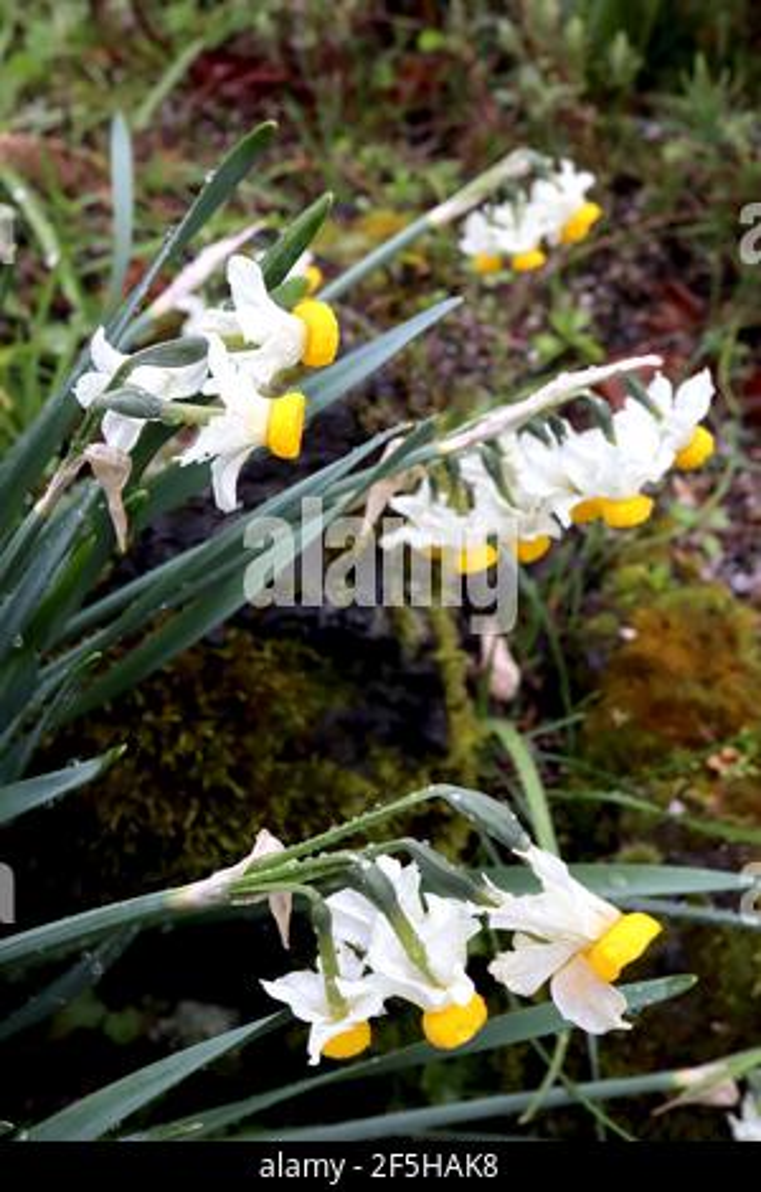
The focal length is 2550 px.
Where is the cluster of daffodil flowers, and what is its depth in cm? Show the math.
Location: (440, 957)
Edges: (262, 982), (658, 932)
Span in the image = sqrt((658 - 262)^2 + (982 - 932)^2) = 399 px
Actual span: about 9.6 cm
Distance = focal length * actual span / span in the image = 2550 * 9.6 / 399 = 61.4 cm
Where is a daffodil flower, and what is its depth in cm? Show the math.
Location: (437, 947)
Edges: (379, 861), (470, 1038)
Span in the image = sqrt((470 - 379)^2 + (1038 - 861)^2) = 199 px
Actual span: about 4.7 cm
Distance = focal length * actual span / span in the image = 2550 * 4.7 / 199 = 60.2 cm
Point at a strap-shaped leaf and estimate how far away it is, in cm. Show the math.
Location: (404, 1058)
Edges: (140, 1140), (693, 977)
Span in the image = sqrt((693 - 140)^2 + (1140 - 977)^2) = 577 px
Actual span: about 16.1 cm
Distance = focal length * actual span / span in the image = 2550 * 16.1 / 577 = 71.2 cm
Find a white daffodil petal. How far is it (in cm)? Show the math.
Location: (589, 1000)
Edges: (556, 972), (630, 1028)
Span in the image = sqrt((630 - 556)^2 + (1028 - 972)^2) = 93 px
Actual span: about 2.3 cm
Distance = focal length * actual span / span in the image = 2550 * 2.3 / 93 = 63.1 cm
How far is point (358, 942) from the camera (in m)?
0.621
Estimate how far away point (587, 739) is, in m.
0.942
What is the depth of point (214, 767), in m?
0.864
